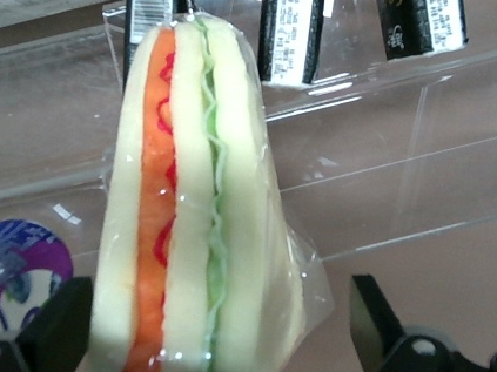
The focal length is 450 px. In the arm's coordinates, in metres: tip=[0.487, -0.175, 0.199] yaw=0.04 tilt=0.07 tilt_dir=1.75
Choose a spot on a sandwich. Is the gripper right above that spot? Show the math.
Sandwich: at (197, 220)
Going straight down, the gripper lands at: (225, 281)
Offset right in the image ≈ -0.007 m
Offset up in the image ≈ 0.025 m
Image right, in the arm's axes = (cos(yaw), sin(yaw)) = (cos(0.04), sin(0.04)) = (0.999, 0.040)
Image up, in the arm's axes = (-sin(yaw), cos(yaw)) = (-0.040, 0.999)
Move = offset right * image right + offset up * image up = -0.007 * (0.999, 0.040) + 0.025 * (-0.040, 0.999) = (-0.008, 0.025) m
Target = tip + move = (0.487, -0.175) + (-0.008, 0.025) = (0.479, -0.150) m
Distance to move = sqrt((-0.008)^2 + 0.025^2) = 0.026 m
Lined up (within 0.02 m)? 0.026 >= 0.02, so no
